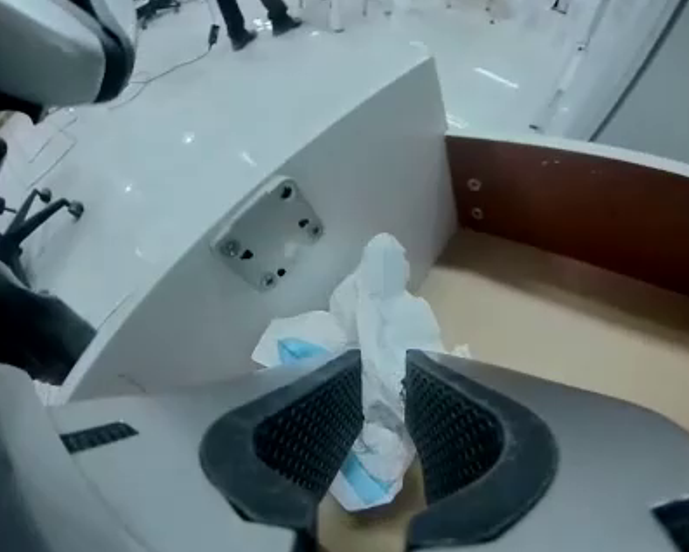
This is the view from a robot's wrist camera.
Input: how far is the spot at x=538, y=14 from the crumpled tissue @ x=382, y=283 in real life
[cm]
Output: 308.7
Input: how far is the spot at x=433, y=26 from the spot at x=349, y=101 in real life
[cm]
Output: 185.0
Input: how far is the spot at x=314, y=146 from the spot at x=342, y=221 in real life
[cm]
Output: 4.2
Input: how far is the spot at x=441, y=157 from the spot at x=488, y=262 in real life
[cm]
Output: 9.7
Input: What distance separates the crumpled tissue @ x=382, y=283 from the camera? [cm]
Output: 12.4
